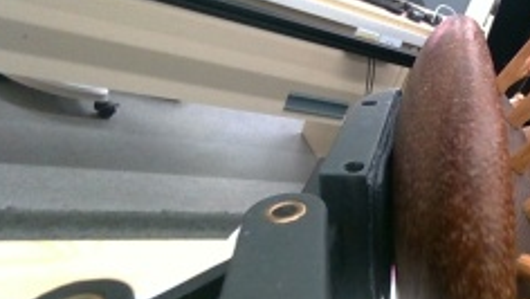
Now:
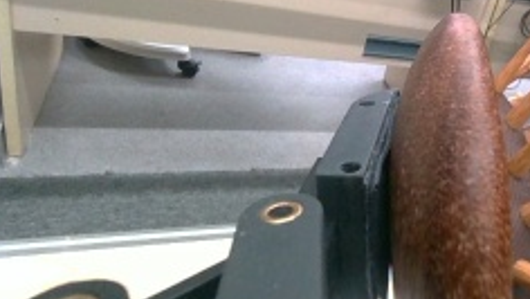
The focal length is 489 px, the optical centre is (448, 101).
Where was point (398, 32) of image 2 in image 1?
[319, 91]
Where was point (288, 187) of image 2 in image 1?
[198, 229]
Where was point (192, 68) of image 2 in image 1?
[108, 109]
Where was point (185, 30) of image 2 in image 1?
[111, 74]
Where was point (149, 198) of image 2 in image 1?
[52, 235]
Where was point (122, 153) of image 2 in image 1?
[26, 190]
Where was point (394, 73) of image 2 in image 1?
[313, 126]
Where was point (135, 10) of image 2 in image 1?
[66, 53]
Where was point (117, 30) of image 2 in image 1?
[44, 70]
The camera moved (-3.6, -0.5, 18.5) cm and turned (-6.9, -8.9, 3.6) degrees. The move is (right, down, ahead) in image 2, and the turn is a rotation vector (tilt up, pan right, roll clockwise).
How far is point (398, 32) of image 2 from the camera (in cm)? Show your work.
In image 1: (319, 91)
Lens distortion: small
With the camera's turn undone = (319, 91) rotated by (6.9, 8.9, -3.6) degrees = (395, 38)
Parallax in y = 38 − 32 = 6 px, too small to triangulate
Depth by eye ≈ 140.8 cm
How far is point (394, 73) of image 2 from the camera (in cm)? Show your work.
In image 1: (313, 126)
Lens distortion: small
With the camera's turn undone = (313, 126) rotated by (6.9, 8.9, -3.6) degrees = (392, 73)
Parallax in x = 392 − 394 = -2 px, too small to triangulate
Depth by eye ≈ 200.2 cm
